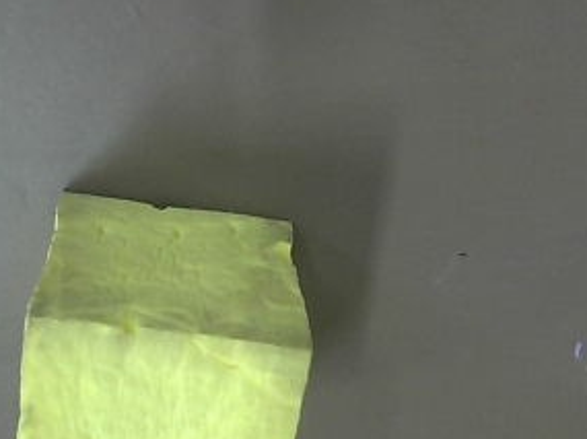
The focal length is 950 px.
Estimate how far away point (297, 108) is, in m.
0.23
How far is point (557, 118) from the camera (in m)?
0.23
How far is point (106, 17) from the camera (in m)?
0.22
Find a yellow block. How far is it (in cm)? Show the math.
Pixel: (163, 382)
Opposite edges: (22, 358), (304, 394)
Apparent size = √((304 - 22)² + (394 - 358)²) = 284 px
True size ≈ 6.0 cm
Depth = focal length × true size / apparent size = 950 × 6.0 / 284 = 20.1 cm
